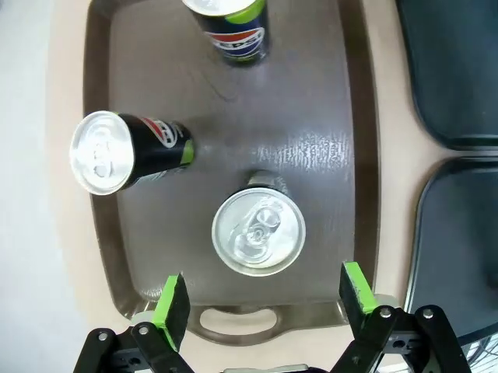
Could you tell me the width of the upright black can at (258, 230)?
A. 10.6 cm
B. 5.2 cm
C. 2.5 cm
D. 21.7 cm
B
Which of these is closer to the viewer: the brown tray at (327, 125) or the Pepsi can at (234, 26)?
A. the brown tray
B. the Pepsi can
B
